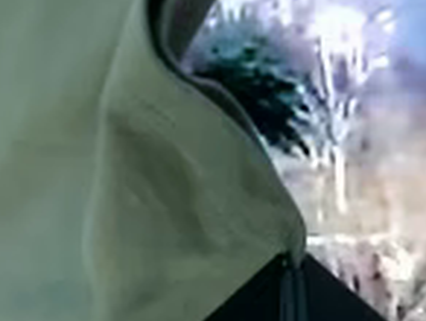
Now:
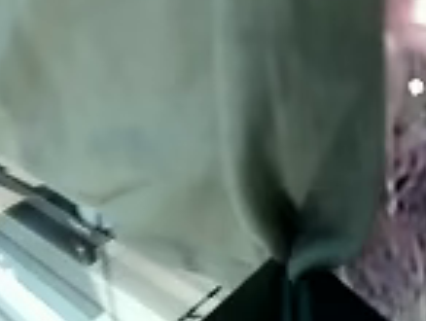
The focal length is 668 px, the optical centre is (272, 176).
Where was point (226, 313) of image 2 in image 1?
on the gripper
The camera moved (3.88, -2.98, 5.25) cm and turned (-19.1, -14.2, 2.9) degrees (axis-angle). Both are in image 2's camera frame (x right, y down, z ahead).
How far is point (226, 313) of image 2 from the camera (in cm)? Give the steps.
Same point in image 1: it moves with the camera, so can't triangulate
Depth ≈ 15.3 cm
